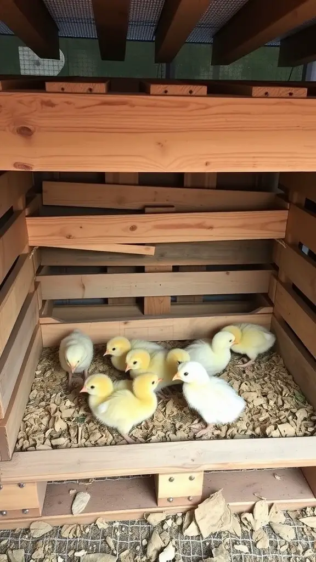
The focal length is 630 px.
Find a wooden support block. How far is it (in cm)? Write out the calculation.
Pixel: (179, 488)
Opposite edges: (156, 491), (202, 485)
Size in pixels = sqrt((202 - 156)**2 + (491 - 485)**2) = 46 px
Real size ~ 6.8 cm
Distance = focal length * real size / size in pixels = 630 * 6.8 / 46 = 93.1 cm
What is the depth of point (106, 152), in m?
0.758
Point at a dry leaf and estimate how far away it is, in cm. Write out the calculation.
Pixel: (213, 515)
Opposite edges: (204, 538), (221, 490)
Size in pixels = sqrt((221 - 204)**2 + (538 - 490)**2) = 51 px
Real size ~ 7.4 cm
Distance = focal length * real size / size in pixels = 630 * 7.4 / 51 = 91.4 cm
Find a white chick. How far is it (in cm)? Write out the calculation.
Pixel: (209, 395)
Opposite edges: (179, 366), (234, 420)
Size in pixels = sqrt((234 - 179)**2 + (420 - 366)**2) = 77 px
Real size ~ 11.8 cm
Distance = focal length * real size / size in pixels = 630 * 11.8 / 77 = 96.5 cm
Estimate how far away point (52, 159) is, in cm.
75.4
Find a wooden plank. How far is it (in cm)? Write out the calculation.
Pixel: (157, 229)
Opposite edges: (28, 231), (285, 224)
Size in pixels = sqrt((285 - 28)**2 + (231 - 224)**2) = 257 px
Real size ~ 45.0 cm
Distance = focal length * real size / size in pixels = 630 * 45.0 / 257 = 110.3 cm
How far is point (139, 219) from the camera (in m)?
1.101
